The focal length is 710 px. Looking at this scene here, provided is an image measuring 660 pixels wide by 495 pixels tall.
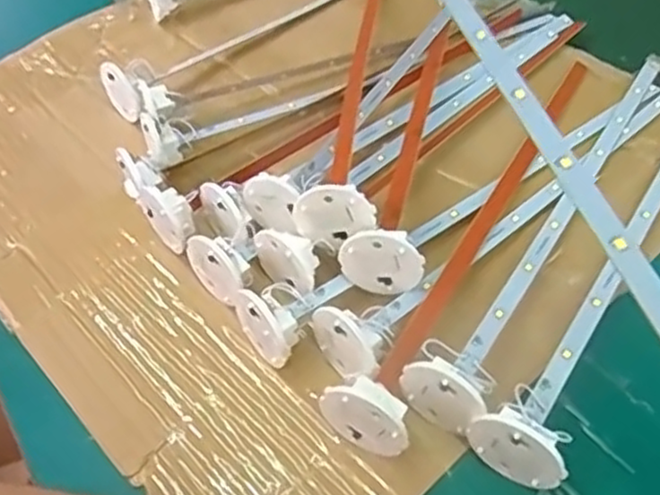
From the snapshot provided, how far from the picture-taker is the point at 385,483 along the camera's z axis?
29.0 cm

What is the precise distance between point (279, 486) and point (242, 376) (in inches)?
2.23

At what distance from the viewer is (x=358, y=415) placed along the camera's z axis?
0.919 feet

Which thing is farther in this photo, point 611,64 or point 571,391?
point 611,64

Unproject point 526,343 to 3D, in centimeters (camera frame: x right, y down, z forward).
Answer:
(8.9, 4.4, 31.9)

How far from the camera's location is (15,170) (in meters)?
0.438

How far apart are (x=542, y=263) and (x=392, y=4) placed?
26.5 cm

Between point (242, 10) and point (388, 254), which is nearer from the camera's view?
point (388, 254)

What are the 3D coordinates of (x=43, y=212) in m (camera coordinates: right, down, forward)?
(-0.166, -0.020, 0.417)

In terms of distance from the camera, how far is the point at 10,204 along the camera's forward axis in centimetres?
42.1

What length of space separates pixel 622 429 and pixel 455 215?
132mm

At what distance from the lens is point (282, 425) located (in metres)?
0.310

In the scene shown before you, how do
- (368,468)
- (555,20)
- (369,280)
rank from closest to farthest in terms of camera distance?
(368,468), (369,280), (555,20)

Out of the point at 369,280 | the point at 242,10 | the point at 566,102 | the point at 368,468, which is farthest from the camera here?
the point at 242,10

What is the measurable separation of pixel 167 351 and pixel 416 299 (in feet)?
0.396

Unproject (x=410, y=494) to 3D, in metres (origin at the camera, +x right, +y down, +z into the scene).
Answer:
(0.032, 0.099, 0.285)

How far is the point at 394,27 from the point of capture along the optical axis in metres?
0.499

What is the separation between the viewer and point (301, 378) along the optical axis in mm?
326

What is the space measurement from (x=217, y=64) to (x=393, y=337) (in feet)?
0.863

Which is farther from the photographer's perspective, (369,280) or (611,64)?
(611,64)

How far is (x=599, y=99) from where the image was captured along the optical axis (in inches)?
16.83

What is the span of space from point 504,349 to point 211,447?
136mm

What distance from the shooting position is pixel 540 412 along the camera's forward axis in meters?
0.283
